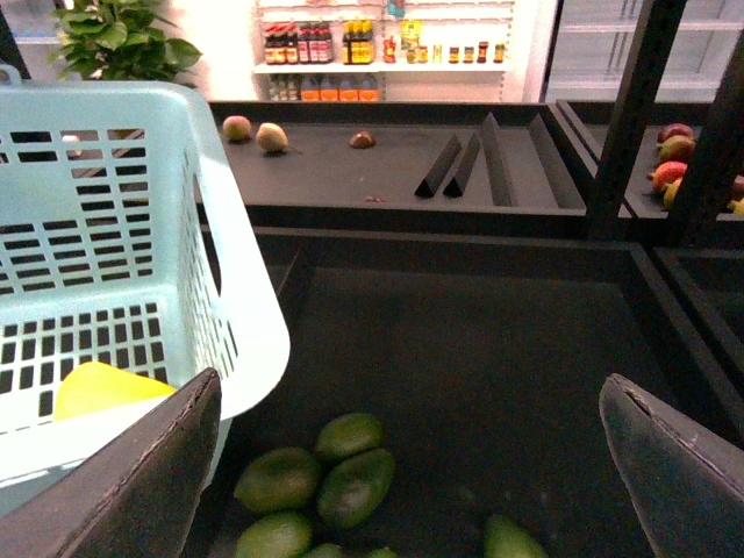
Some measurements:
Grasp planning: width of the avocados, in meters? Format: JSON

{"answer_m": 0.055}

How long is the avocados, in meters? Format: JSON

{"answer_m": 0.094}

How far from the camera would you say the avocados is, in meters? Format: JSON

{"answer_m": 0.457}

